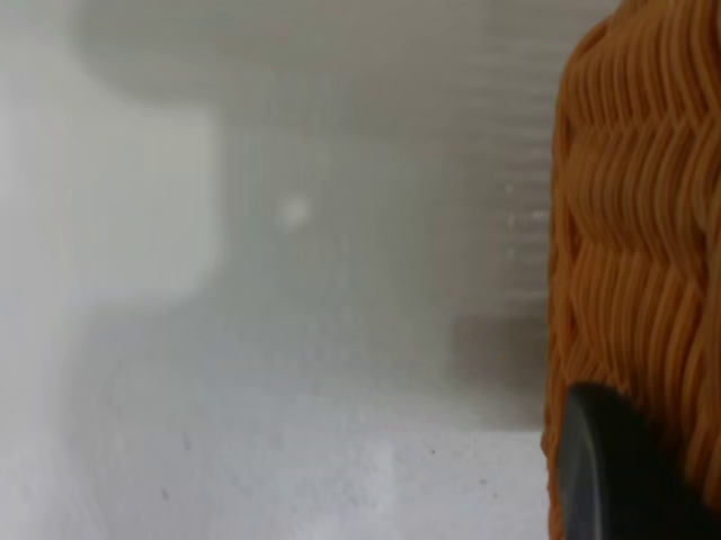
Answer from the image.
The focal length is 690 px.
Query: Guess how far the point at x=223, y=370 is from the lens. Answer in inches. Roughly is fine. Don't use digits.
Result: Eight inches.
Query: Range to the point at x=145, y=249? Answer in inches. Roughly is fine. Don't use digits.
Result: Seven inches.
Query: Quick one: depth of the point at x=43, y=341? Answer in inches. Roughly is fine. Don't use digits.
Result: Seven inches.
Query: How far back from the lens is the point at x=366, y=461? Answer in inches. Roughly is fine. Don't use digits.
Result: Eight inches.
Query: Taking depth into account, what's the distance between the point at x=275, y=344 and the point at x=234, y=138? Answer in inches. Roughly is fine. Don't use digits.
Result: Two inches.
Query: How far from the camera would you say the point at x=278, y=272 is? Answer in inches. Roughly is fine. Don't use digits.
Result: Seven inches.
